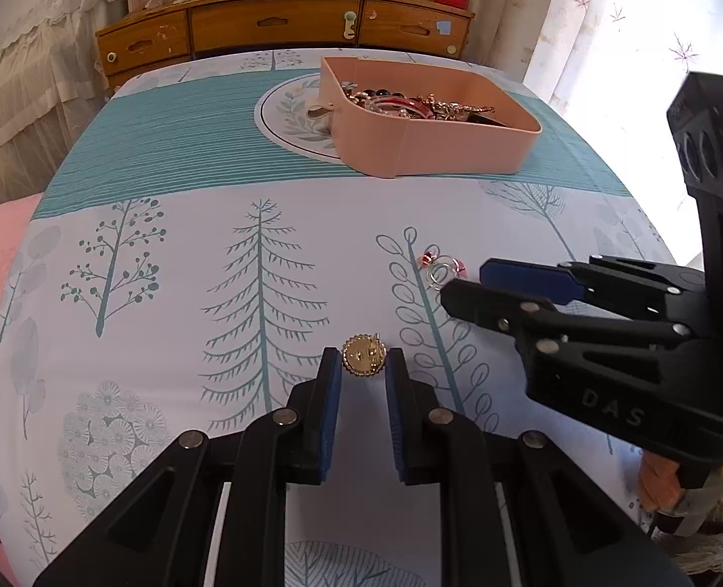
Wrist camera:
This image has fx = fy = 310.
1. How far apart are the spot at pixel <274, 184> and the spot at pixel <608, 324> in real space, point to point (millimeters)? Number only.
199
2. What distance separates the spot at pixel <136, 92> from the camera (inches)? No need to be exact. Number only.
10
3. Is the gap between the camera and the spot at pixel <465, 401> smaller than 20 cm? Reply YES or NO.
YES
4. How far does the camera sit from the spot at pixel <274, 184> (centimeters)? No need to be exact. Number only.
19
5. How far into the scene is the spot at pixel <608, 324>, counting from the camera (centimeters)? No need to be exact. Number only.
8
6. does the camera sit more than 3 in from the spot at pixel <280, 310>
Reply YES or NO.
YES
